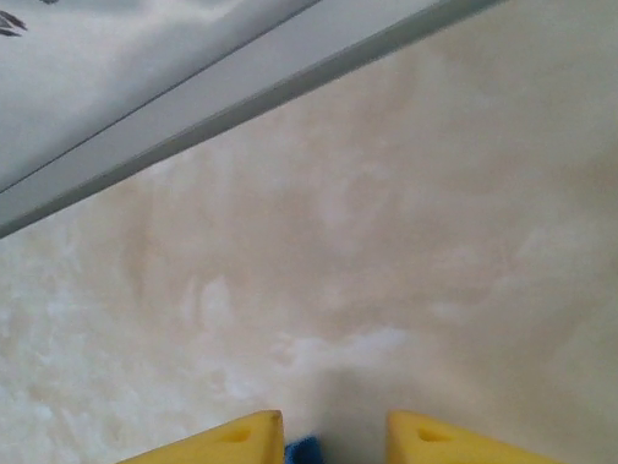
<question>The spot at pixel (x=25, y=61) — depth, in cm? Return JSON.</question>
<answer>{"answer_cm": 18.5}</answer>
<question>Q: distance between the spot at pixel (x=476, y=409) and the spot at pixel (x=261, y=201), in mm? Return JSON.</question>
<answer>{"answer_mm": 82}</answer>
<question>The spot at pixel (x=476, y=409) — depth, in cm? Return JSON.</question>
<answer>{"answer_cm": 10.1}</answer>
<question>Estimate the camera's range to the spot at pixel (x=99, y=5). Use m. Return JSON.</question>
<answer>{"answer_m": 0.160}</answer>
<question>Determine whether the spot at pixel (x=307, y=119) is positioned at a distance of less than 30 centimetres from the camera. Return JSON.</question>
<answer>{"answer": true}</answer>
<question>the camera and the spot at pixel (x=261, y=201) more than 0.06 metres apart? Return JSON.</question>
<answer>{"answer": true}</answer>
